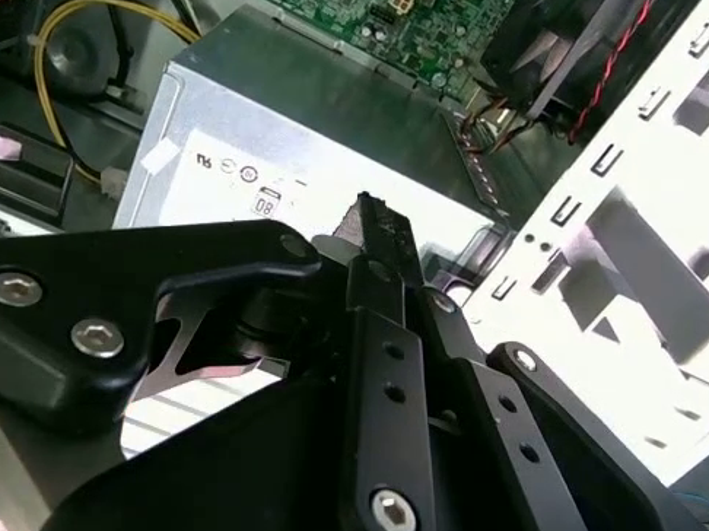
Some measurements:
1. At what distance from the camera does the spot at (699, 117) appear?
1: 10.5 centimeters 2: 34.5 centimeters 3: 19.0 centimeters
2
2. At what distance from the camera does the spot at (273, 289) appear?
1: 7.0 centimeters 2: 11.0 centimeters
2
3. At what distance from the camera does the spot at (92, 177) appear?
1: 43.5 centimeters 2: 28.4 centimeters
2
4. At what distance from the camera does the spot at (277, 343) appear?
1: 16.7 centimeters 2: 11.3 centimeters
2
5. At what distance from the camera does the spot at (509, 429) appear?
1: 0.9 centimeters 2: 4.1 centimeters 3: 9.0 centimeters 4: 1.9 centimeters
3
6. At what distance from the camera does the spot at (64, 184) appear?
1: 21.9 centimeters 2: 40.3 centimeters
1
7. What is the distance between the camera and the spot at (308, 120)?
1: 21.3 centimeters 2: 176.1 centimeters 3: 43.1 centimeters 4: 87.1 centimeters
1
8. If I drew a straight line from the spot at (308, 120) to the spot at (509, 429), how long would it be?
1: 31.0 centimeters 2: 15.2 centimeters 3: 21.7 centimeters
2
